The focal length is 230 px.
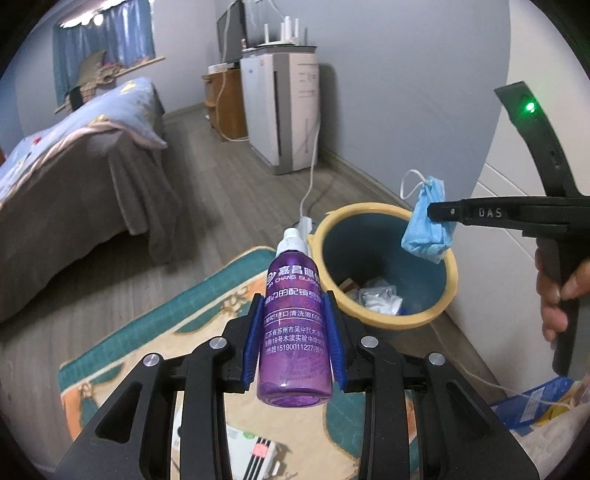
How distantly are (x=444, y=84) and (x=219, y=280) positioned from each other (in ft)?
2.390

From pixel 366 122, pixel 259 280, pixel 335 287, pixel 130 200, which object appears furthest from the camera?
pixel 366 122

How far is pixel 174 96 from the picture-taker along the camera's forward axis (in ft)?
7.150

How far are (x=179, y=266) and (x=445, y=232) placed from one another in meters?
0.724

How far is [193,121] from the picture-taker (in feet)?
6.439

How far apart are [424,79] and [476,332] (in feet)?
2.369

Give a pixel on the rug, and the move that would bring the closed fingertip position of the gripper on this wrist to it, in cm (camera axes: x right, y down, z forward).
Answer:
[184,317], offset (-16.7, 7.6, 16.9)

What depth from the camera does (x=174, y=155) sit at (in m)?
1.332

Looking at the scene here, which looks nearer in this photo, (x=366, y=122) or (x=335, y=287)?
(x=335, y=287)

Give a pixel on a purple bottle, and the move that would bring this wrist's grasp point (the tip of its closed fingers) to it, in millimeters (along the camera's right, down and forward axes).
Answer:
(294, 332), offset (0, 3, -39)

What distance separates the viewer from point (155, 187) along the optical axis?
639 millimetres

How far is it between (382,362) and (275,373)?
41 millimetres

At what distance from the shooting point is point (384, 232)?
1.510 feet

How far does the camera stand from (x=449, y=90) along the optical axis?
0.404 m

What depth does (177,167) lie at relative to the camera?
118.5cm

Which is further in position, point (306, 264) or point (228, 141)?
point (228, 141)

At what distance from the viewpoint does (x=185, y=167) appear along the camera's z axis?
3.833ft

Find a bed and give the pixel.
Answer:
[74, 177]

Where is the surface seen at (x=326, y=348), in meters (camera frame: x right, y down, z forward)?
(0.014, 0.046, 0.092)

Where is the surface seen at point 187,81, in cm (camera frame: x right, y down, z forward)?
(-139.3, -210.6, 213.5)
